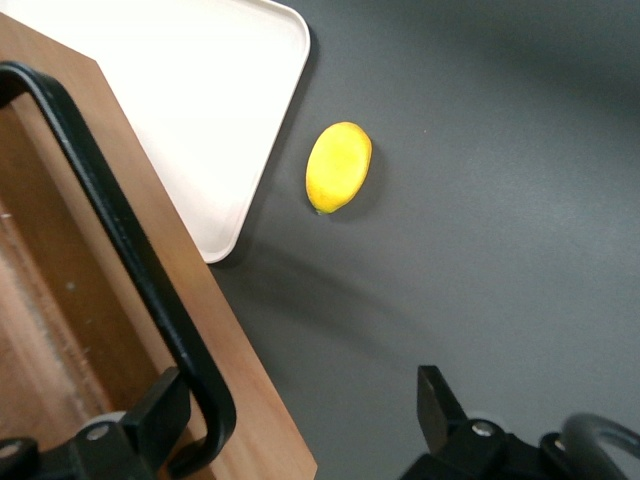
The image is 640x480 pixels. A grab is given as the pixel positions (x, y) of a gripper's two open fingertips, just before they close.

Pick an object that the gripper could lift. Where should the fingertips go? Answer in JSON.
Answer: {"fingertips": [[304, 161], [377, 181]]}

